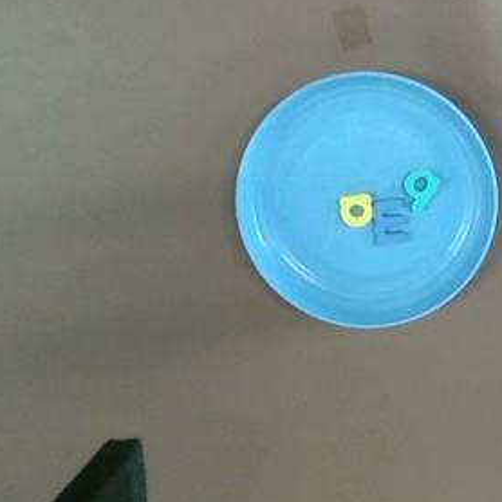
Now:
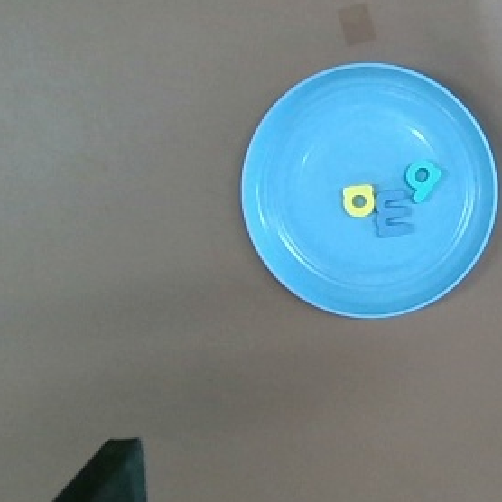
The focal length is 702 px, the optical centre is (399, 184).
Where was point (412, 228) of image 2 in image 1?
[411, 236]
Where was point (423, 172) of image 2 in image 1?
[422, 181]
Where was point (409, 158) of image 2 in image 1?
[407, 166]
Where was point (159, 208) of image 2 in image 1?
[150, 218]
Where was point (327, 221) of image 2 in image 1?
[324, 230]
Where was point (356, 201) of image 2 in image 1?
[354, 210]
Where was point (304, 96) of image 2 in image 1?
[299, 105]
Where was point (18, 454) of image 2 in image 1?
[15, 462]
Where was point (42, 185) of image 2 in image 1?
[26, 195]
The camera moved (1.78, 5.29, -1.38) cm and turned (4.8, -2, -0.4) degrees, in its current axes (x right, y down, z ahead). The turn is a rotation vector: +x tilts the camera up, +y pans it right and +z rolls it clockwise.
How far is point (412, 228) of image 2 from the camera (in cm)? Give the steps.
Same point in image 1: (411, 236)
Lens distortion: small
Corrected for the turn = (411, 236) rotated by (-4.8, 2, 0.4) degrees = (435, 296)
Disparity in y = 296 − 228 = 68 px
Pixels from centre = 296 − 184 = 112 px
Depth = (focal length × move down − pixels from centre × move ahead) / disparity = (702 × 5.29 − 112 × (-1.38)) / 68 = (3713.58 − (-154.56)) / 68 = 3868.14 / 68 = 56.9 cm
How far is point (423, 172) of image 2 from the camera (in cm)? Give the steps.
Same point in image 1: (422, 181)
Lens distortion: small
Corrected for the turn = (422, 181) rotated by (-4.8, 2, 0.4) degrees = (447, 240)
Disparity in y = 240 − 172 = 68 px
Pixels from centre = 240 − 184 = 56 px
Depth = (focal length × move down − pixels from centre × move ahead) / disparity = (702 × 5.29 − 56 × (-1.38)) / 68 = (3713.58 − (-77.28)) / 68 = 3790.86 / 68 = 55.7 cm
